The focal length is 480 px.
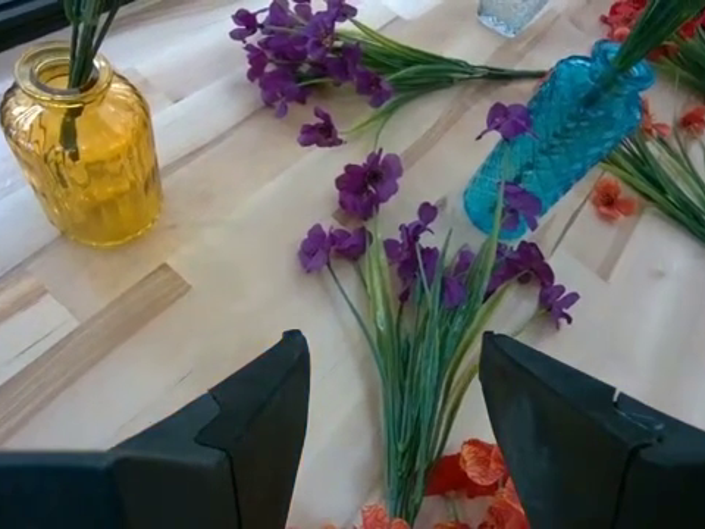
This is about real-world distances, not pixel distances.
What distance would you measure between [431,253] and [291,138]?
5.16 inches

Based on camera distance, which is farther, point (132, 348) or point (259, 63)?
point (259, 63)

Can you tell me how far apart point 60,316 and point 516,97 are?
1.273 ft

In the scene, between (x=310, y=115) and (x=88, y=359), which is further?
(x=310, y=115)

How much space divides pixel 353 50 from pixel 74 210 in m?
0.219

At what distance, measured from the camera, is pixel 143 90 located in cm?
32.4

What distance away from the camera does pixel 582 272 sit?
0.344m

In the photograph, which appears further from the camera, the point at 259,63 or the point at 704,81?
the point at 704,81

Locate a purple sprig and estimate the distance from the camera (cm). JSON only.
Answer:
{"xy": [417, 279], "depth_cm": 28.4}

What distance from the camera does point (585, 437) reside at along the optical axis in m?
0.066

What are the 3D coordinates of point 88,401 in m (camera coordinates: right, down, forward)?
(-0.126, 0.066, 0.226)

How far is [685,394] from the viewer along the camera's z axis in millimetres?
315

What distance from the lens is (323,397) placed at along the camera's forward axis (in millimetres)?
255

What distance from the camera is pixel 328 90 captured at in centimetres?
36.5

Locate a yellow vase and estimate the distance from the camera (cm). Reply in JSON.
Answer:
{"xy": [82, 144], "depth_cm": 20.6}

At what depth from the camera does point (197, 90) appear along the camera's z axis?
0.337 m

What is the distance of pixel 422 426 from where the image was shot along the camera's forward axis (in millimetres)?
242

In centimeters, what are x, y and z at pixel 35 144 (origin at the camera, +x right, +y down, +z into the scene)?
(-13.5, -5.1, 20.1)

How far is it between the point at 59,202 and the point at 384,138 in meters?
0.220
